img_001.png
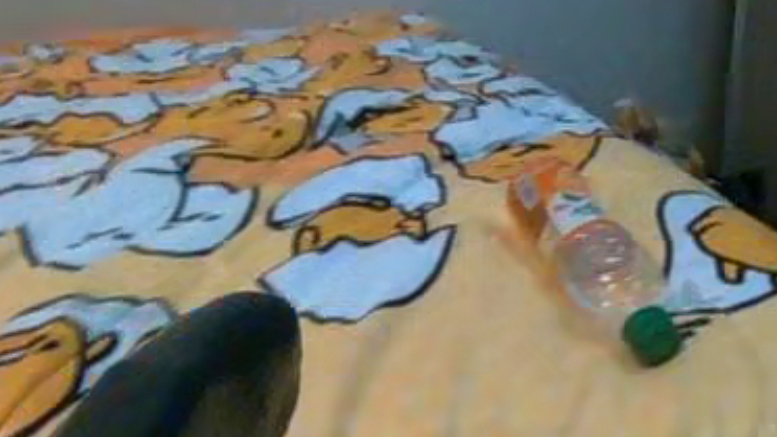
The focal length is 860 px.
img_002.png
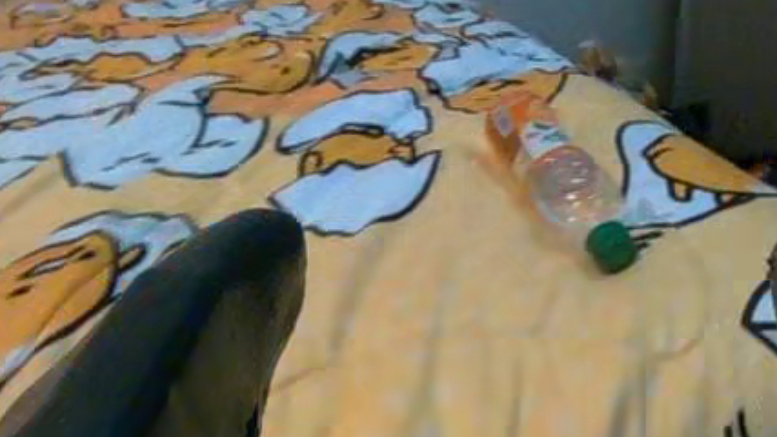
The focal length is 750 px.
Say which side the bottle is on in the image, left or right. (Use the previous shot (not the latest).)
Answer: right
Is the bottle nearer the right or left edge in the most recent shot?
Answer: right
